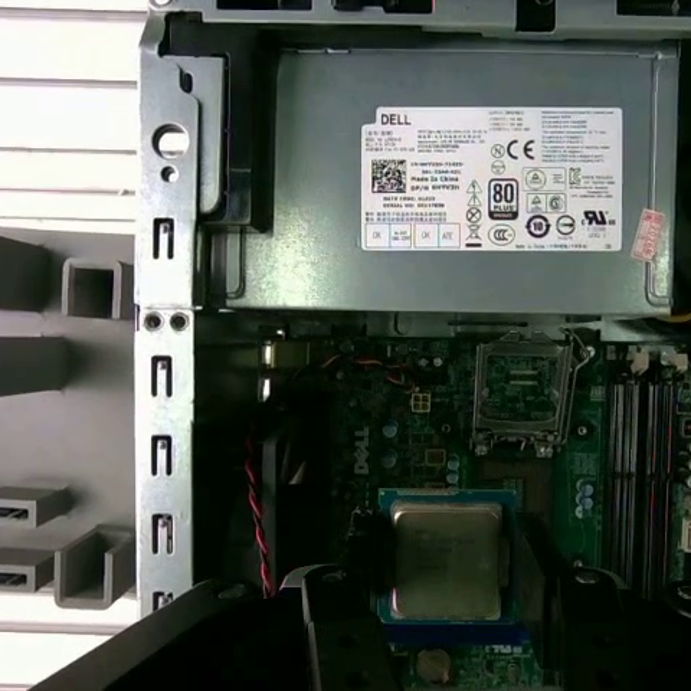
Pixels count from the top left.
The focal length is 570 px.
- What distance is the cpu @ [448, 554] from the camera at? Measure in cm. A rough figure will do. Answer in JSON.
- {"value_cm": 16}
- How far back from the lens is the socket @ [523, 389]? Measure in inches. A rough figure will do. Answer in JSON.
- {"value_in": 12}
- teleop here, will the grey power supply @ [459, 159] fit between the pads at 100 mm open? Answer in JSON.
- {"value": true}
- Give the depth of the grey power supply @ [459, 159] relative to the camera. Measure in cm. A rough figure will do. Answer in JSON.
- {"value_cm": 17}
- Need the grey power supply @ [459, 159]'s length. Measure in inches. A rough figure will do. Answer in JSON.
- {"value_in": 5}
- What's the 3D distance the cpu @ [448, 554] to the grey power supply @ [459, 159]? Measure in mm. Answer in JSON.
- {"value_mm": 115}
